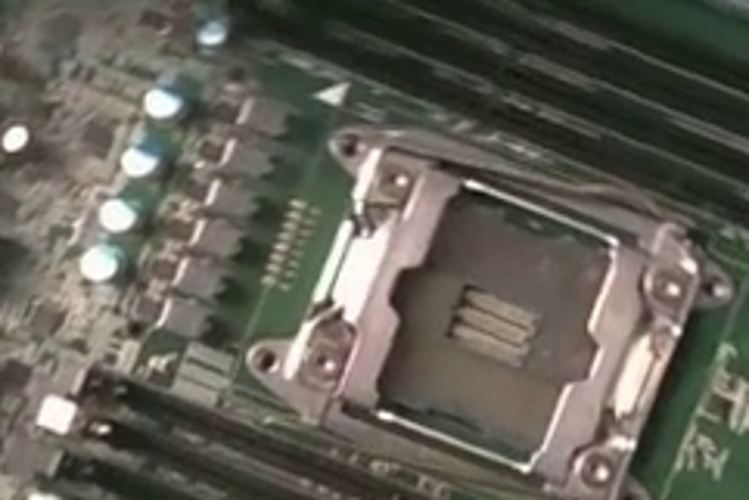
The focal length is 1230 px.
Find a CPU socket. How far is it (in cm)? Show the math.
Position in the image: (492, 324)
Edges: (327, 267), (659, 381)
Size in pixels = sqrt((659 - 327)**2 + (381 - 267)**2) = 351 px
Physical size ~ 8.4 cm
Depth = focal length * physical size / size in pixels = 1230 * 8.4 / 351 = 29.4 cm
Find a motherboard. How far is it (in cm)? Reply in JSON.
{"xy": [424, 324], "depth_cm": 29.5}
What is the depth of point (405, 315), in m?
0.295
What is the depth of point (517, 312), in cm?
29.6
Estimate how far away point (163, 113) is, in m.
0.291
